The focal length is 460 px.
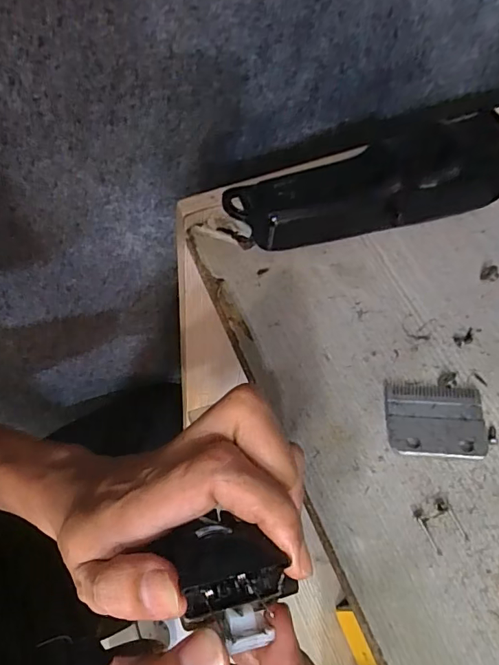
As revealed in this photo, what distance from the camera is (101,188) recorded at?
44.4cm

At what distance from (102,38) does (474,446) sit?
1.151 ft

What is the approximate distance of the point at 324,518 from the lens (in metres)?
0.220

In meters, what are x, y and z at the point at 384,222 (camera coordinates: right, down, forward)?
(0.073, -0.055, 0.314)

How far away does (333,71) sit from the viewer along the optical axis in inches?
18.92

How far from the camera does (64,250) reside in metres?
0.474

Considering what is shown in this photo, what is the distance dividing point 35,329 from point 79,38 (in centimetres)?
29.6

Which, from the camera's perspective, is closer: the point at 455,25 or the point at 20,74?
the point at 20,74

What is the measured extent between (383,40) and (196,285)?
274mm

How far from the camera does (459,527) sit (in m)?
0.224

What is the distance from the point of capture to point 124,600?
0.452 feet

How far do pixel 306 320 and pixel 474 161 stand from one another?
0.124 metres

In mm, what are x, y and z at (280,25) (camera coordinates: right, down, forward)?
(13, -216, 423)

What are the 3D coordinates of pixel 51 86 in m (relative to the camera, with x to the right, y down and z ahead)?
(-0.149, -0.169, 0.365)

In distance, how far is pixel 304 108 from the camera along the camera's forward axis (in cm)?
49.2

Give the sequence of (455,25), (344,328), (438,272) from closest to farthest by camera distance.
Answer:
(344,328)
(438,272)
(455,25)

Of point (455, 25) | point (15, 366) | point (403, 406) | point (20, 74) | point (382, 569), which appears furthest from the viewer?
point (15, 366)

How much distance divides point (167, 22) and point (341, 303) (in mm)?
238

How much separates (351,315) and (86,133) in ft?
0.870

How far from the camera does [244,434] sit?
161mm

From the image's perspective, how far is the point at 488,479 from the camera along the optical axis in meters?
0.240

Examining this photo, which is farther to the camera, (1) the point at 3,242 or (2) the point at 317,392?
(1) the point at 3,242
